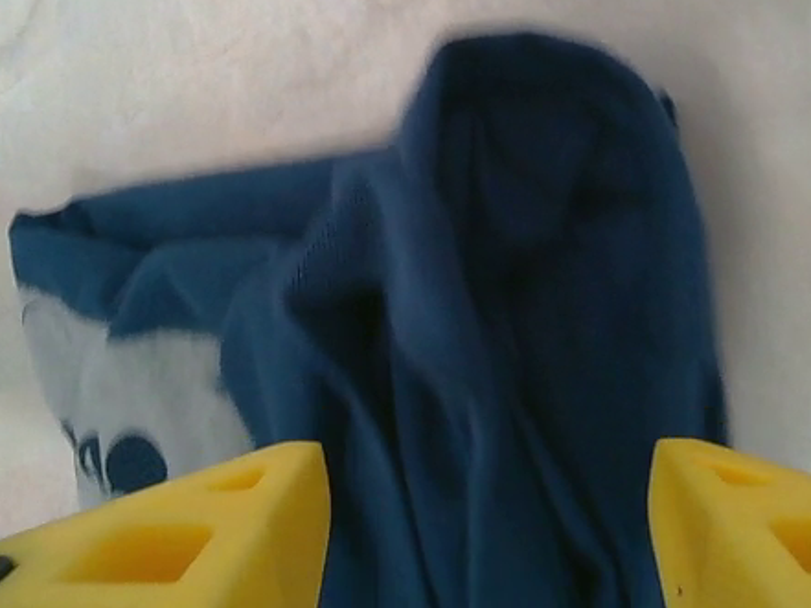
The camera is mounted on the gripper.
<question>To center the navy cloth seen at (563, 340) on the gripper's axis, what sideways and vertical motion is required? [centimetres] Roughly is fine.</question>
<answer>Right: 2 cm and down: 2 cm.</answer>
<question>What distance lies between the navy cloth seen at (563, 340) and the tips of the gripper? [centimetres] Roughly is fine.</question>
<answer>Around 6 cm.</answer>
